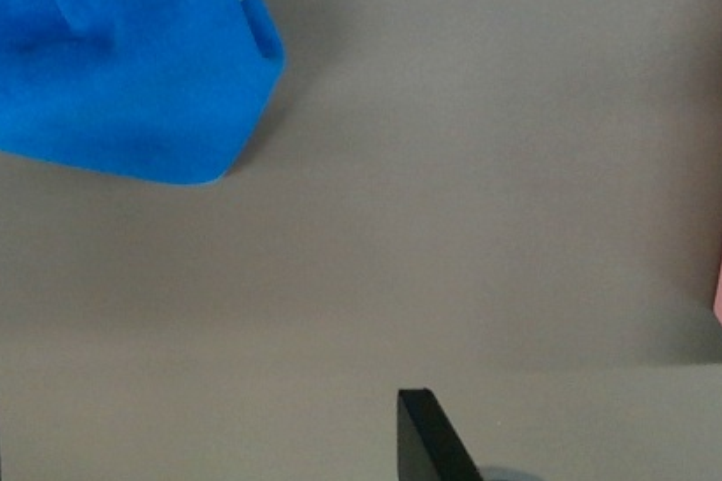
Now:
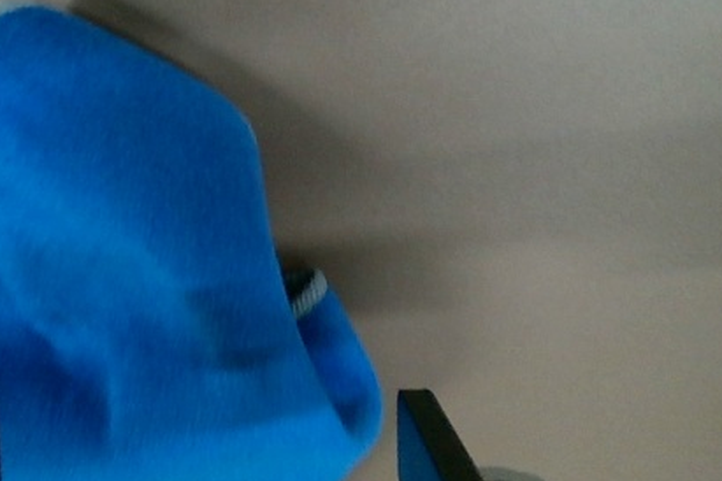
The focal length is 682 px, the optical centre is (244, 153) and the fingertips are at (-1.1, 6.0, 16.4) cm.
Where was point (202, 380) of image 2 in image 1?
[175, 5]
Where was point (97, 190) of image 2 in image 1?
out of view
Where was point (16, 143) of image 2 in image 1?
out of view
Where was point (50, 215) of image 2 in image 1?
out of view
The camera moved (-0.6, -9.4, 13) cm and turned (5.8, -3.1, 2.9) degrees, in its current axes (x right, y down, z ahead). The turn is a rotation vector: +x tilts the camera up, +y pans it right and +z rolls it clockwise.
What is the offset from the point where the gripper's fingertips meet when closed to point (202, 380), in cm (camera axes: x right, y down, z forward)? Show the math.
Same point in image 1: (175, 5)
Lens distortion: small
Without the rotation = (175, 5) rotated by (-5.8, 3.1, -2.9) degrees = (207, 79)
Shift in y = 79 - 380 = -301 px
Pixels from centre = 79 - 153 = -74 px
Depth = (focal length * move down - pixels from centre * move ahead) / shift = (682 * (-9.4) - (-74) * 13) / (-301) = (-6410.8 - (-962)) / (-301) = -5448.8 / (-301) = 18.1 cm
Right of the camera = (x - centre x) * depth / focal length = (202 - 244) * 18.1 / 682 = -1.1 cm
Down from the camera = (y - centre y) * depth / focal length = (380 - 153) * 18.1 / 682 = 6.0 cm
Offset = (right, down, depth) - fingertips = (-1.1, 6.0, 18.1) - (-1.1, 6.0, 16.4) = (0.0, 0.0, 1.7) cm
If I closed now, would that point be between the fingertips? no
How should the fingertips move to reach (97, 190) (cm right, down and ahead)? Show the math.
Same point in image 1: out of view, so can't triangulate
Depth ≈ 18.1 cm
Right of the camera = (x - centre x) * depth / focal length = (97 - 244) * 18.1 / 682 = -3.9 cm
Down from the camera = (y - centre y) * depth / focal length = (190 - 153) * 18.1 / 682 = 1.0 cm
Offset = (right, down, depth) - fingertips = (-3.9, 1.0, 18.1) - (-1.1, 6.0, 16.4) = (-2.8, -5.0, 1.7) cm
If I closed now, would that point be between the fingertips? no
